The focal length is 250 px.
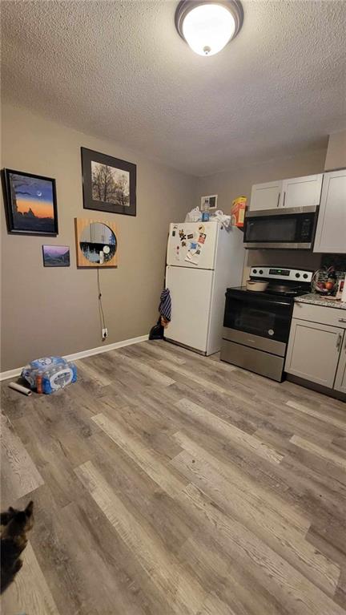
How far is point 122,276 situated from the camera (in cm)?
323

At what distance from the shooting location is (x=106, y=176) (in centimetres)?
283

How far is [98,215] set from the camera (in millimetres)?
2852

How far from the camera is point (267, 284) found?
2.83m

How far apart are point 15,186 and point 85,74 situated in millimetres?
1071

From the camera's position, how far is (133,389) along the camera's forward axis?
2336 mm

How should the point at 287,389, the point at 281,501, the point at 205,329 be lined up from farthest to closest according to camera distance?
the point at 205,329
the point at 287,389
the point at 281,501

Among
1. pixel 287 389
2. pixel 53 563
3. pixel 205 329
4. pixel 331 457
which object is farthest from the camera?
pixel 205 329

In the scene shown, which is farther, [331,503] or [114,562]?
[331,503]

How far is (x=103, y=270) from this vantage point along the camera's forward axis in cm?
301

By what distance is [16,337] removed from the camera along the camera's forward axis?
2438 millimetres

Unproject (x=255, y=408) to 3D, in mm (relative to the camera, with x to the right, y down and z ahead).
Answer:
(700, 860, 2139)

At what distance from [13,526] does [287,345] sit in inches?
95.0

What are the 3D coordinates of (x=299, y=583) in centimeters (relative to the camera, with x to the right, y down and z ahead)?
(51, 111, 101)

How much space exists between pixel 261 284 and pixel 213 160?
172cm

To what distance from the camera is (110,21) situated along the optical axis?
1318 millimetres

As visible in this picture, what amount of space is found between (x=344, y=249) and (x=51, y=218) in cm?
281

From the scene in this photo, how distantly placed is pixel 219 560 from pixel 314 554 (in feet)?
1.43

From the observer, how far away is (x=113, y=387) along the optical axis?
7.71ft

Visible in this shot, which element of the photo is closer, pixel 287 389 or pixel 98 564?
pixel 98 564

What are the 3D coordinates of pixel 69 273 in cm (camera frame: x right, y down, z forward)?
(-112, -37, 272)

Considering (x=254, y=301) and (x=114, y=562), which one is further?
(x=254, y=301)

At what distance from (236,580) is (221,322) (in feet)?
8.00
